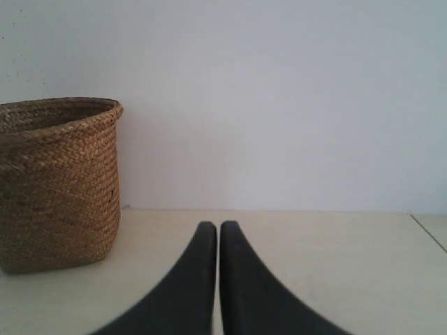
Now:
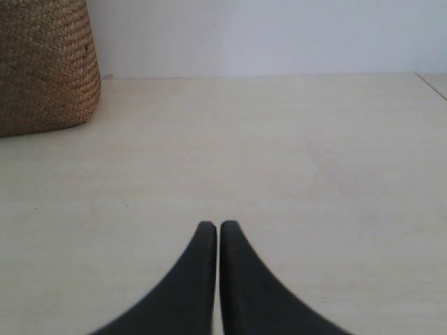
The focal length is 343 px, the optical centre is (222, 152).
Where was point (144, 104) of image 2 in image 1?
[158, 238]
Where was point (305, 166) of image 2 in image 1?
hidden
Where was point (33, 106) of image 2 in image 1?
[59, 247]
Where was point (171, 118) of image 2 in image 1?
hidden
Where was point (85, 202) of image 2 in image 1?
out of view
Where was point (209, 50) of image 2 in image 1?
[219, 186]
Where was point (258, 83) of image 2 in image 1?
[263, 217]
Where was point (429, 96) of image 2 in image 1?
[423, 240]
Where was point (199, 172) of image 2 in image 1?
hidden
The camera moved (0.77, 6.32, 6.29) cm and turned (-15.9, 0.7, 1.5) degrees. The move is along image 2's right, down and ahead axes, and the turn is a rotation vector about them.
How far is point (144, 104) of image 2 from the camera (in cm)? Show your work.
Same point in image 1: (158, 238)
Lens distortion: small
Corrected for the turn = (158, 238) rotated by (15.9, -0.7, -1.5) degrees = (157, 143)
Shift in y = 143 - 104 = 39 px
Pixels from centre = 143 - 152 = -9 px
Depth = (focal length * move down - pixels from centre * move ahead) / shift = (343 * 6.32 - (-9) * 6.29) / 39 = (2167.76 - (-56.61)) / 39 = 2224.37 / 39 = 57.0 cm
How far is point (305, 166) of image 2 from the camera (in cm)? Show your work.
Same point in image 1: hidden, so can't triangulate
Depth by eye ~ 42.7 cm
